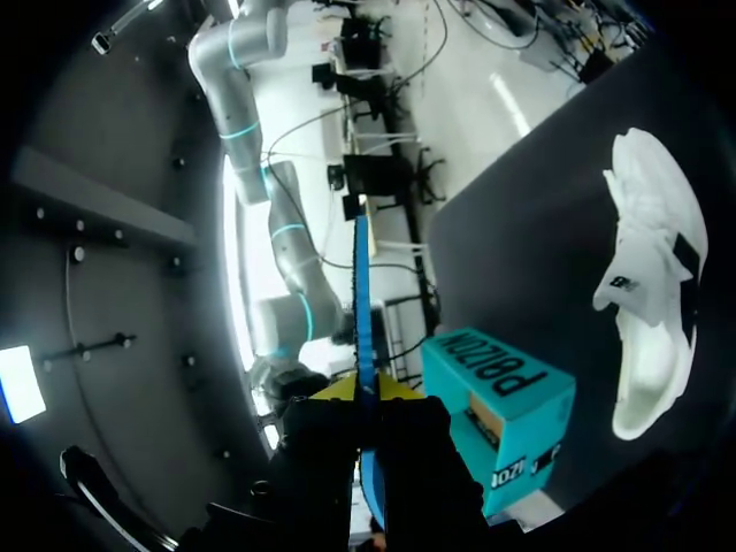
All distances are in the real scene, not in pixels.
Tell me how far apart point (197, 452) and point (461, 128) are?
4.397 metres

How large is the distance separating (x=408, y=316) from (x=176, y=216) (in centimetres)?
346.0

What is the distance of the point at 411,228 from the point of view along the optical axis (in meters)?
3.141

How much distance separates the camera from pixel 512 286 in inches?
17.00

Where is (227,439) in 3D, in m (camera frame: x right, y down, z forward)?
(-2.105, 2.315, 2.565)

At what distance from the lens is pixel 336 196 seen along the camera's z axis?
3.029m

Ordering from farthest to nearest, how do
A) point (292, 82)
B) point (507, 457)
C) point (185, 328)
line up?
point (292, 82) > point (185, 328) > point (507, 457)

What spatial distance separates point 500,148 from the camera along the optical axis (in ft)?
4.022

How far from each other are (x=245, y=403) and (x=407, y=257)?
9.894ft

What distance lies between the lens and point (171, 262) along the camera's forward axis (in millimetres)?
2333

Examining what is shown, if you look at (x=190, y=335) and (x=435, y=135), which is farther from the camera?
(x=190, y=335)

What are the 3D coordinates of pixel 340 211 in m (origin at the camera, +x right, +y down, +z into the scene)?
(-0.377, -0.933, 3.048)

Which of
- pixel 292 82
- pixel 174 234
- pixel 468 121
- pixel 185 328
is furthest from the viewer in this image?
pixel 292 82

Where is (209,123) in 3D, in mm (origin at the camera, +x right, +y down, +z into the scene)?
(-2491, -2481, 2550)

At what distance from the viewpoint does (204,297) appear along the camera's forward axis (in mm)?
2640

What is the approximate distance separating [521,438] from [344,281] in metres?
2.851

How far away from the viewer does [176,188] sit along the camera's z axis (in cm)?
238.5

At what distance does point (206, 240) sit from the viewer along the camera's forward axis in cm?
262.6

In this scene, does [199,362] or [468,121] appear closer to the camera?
[468,121]

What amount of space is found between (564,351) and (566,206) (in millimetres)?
229

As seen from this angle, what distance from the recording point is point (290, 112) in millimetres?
3029

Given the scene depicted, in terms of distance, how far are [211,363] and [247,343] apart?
68.9 cm
